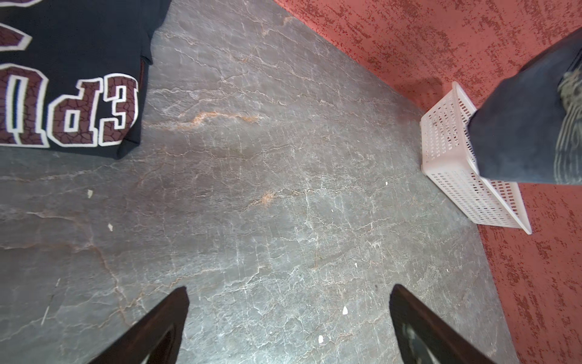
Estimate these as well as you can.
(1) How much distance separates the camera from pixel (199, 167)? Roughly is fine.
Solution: 21 cm
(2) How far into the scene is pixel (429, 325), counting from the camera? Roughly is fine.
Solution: 7 cm
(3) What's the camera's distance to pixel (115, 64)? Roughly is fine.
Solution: 17 cm
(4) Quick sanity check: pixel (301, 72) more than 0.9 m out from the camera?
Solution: No
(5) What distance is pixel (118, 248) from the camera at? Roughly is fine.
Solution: 16 cm
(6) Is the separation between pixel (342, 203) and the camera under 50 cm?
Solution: Yes
